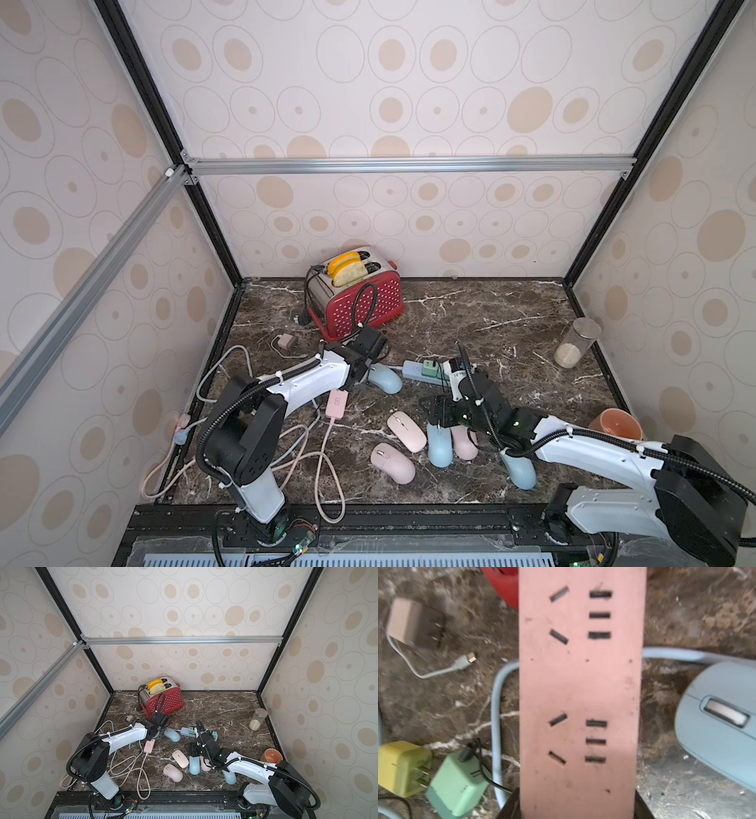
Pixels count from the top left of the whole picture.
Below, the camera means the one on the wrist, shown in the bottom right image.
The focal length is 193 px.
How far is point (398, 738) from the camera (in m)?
0.230
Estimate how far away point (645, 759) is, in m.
0.141
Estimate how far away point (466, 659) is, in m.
0.192
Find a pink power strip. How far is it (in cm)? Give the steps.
Location: (583, 666)
Edge pixels: (519, 689), (640, 689)
Size in the image = 640 - 519 = 121 px
Real size: about 4.3 cm
Depth = focal length * real size / size in the image = 193 * 4.3 / 121 = 6.9 cm
